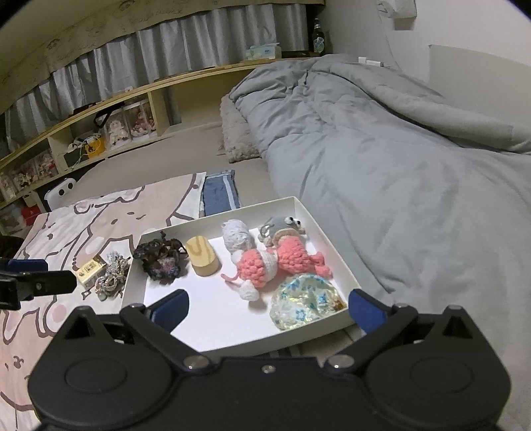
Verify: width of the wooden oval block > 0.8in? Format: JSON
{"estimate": true}
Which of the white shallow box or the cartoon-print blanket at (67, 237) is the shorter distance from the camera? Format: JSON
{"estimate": "white shallow box"}
